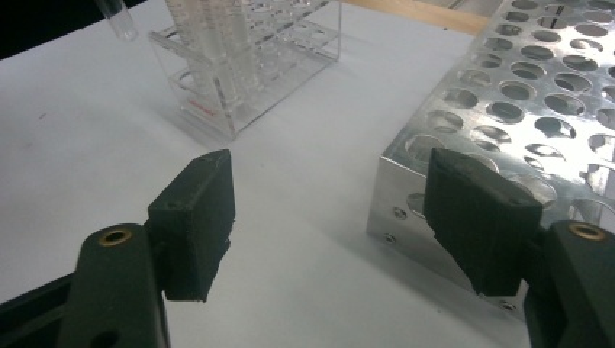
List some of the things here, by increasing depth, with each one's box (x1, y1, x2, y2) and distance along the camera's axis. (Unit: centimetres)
metal test tube rack: [367, 0, 615, 290], 17.3 cm
clear test tube: [165, 0, 209, 93], 21.4 cm
clear acrylic tube rack: [149, 0, 341, 139], 22.9 cm
clear test tube: [226, 1, 260, 90], 24.4 cm

